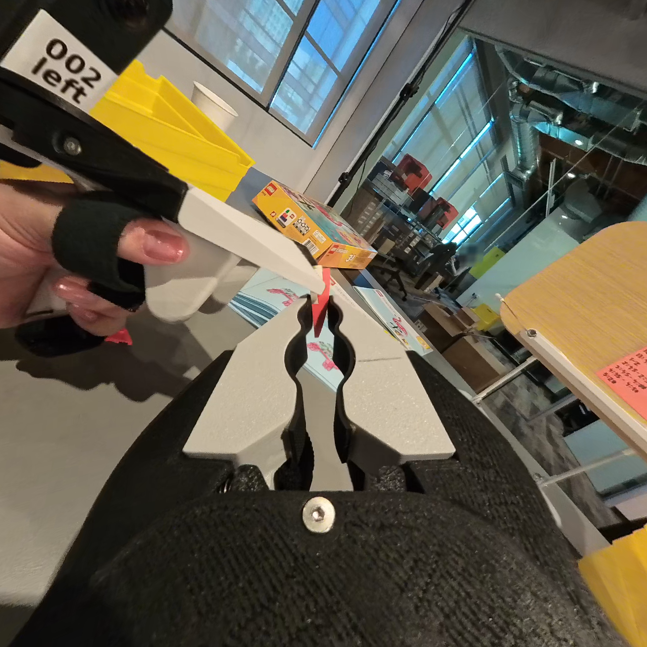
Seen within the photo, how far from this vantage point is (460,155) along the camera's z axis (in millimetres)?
4992

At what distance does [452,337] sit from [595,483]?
2396 mm

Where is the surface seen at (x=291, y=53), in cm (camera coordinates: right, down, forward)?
(-30.0, -250.1, 254.8)

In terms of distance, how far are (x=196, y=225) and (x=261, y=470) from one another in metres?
0.088

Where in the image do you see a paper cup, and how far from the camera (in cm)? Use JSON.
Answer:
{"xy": [213, 104], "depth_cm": 51.6}

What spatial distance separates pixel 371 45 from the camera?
2802 mm

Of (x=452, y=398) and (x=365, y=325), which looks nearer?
(x=452, y=398)

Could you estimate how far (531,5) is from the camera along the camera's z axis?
2326mm

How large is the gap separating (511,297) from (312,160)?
11.759 ft

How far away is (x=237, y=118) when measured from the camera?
263.6 centimetres

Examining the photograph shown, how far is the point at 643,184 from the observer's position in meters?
3.946

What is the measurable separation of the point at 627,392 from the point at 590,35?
329.9cm

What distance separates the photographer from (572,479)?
113.35 inches

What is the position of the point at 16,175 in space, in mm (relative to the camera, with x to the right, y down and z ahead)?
(-240, -116, 213)

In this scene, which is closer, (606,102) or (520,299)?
(520,299)

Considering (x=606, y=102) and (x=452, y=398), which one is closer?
(x=452, y=398)

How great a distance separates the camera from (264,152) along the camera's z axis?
302.0 centimetres

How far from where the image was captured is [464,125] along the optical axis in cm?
450.2
